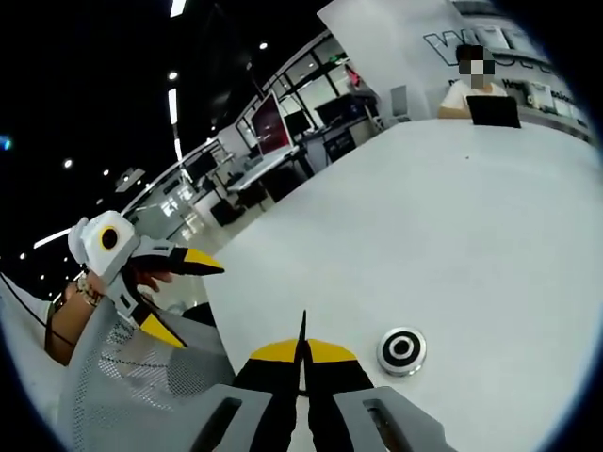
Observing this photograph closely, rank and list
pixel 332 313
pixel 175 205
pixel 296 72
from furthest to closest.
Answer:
pixel 175 205 → pixel 296 72 → pixel 332 313

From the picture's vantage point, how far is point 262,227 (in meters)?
0.518

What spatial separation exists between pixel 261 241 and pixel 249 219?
2.758m

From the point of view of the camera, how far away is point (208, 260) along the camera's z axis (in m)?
0.198

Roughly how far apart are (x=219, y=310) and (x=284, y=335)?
15.9 cm

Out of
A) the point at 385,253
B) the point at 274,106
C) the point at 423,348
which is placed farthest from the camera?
the point at 274,106

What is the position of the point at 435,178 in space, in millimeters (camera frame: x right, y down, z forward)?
(263, -125, 319)

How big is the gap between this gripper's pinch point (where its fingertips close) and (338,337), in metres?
0.074

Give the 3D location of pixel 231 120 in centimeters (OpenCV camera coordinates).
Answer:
(-189.4, -319.6, 430.9)

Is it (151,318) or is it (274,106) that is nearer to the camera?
(151,318)

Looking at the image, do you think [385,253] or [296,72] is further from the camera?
[296,72]

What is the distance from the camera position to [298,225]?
42.6 centimetres

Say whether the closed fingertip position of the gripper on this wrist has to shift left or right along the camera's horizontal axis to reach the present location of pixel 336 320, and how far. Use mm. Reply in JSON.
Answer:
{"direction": "right", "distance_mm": 32}

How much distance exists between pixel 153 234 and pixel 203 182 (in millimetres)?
2251

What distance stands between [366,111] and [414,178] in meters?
2.248

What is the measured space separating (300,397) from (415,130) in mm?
937

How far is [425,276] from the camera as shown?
0.608ft

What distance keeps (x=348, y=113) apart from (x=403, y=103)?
78.8cm

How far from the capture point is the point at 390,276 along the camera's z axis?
0.211 m

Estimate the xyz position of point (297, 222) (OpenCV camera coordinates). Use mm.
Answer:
(-13, -41, 438)

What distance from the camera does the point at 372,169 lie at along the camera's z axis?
49.7 centimetres

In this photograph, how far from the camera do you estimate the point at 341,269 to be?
259 mm

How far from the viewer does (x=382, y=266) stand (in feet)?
0.755

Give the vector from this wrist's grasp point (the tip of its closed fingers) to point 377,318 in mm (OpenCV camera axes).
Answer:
(69, 15, 53)

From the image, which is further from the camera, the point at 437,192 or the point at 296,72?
the point at 296,72

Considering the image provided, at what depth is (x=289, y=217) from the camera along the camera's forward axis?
481mm

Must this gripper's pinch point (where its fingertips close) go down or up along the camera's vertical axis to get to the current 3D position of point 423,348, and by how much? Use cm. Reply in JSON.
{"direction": "down", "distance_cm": 2.2}
